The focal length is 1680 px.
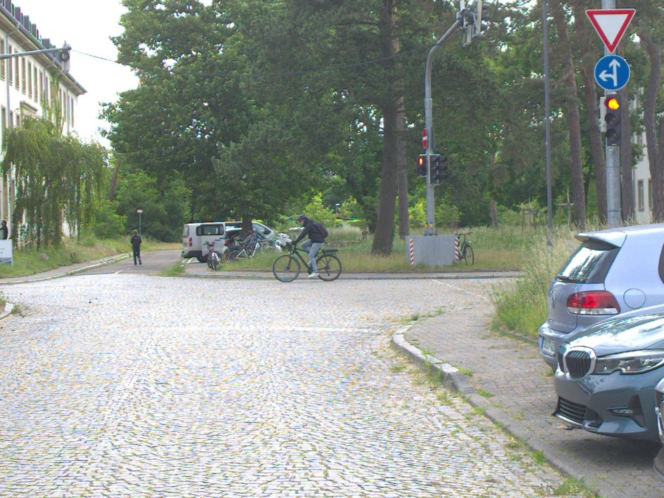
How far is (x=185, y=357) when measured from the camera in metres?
19.6

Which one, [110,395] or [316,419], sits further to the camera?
[110,395]

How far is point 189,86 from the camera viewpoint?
67.3 metres

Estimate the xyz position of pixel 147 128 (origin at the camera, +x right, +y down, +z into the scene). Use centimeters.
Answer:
(-762, -494, 6906)

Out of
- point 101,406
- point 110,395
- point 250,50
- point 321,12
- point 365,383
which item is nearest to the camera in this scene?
point 101,406

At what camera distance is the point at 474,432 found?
12818 millimetres

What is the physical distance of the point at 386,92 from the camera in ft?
179

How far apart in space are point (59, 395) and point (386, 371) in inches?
162

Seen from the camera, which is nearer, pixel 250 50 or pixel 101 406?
pixel 101 406

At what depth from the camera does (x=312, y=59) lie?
56358mm

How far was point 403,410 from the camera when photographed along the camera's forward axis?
554 inches

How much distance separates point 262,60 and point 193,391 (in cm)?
5273

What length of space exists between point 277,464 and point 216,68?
192 feet

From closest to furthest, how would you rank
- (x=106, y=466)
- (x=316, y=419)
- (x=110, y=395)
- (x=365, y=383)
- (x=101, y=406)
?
(x=106, y=466)
(x=316, y=419)
(x=101, y=406)
(x=110, y=395)
(x=365, y=383)

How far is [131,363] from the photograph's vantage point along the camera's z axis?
61.5 feet

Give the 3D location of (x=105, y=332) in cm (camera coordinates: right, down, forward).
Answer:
(-336, 123, 2477)

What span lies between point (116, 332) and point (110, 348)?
3.36 m

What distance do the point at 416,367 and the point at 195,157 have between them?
51334 millimetres

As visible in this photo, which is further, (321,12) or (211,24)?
(211,24)

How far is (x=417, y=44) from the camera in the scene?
184 ft

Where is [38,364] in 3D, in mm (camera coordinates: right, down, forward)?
(-3360, 1315, 19101)

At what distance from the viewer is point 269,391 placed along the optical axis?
1556 centimetres

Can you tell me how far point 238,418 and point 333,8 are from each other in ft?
138
